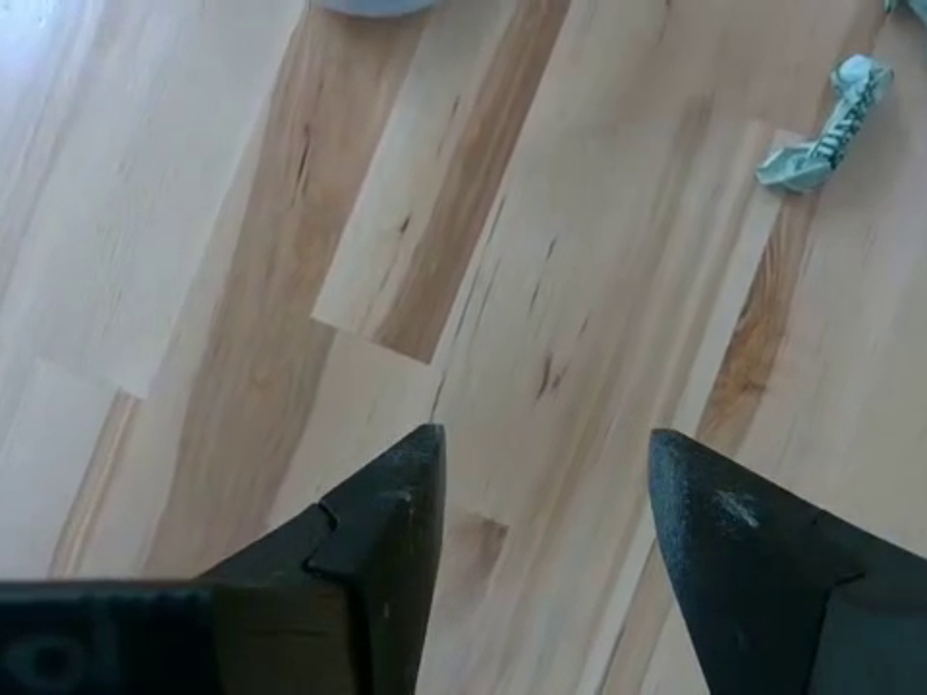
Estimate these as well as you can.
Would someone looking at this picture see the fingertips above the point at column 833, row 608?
Yes.
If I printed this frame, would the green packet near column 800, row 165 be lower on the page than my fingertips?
No.
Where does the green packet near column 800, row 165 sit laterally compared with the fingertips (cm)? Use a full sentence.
The left-right offset of the green packet near column 800, row 165 with respect to the end effector is 8.2 centimetres to the right.
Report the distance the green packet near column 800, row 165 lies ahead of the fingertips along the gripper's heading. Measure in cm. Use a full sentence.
In the pointing direction, the distance still to close between the jaws and the green packet near column 800, row 165 is 10.4 centimetres.
